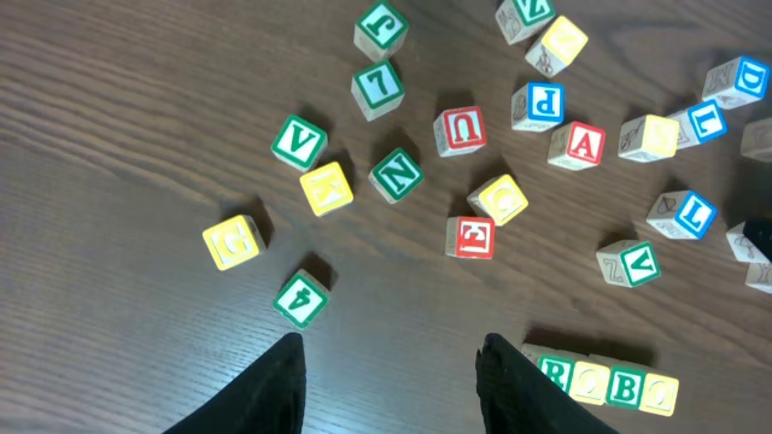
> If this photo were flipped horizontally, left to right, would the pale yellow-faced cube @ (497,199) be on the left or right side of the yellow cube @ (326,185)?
Left
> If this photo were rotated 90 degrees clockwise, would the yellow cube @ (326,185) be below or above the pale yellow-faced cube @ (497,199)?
Above
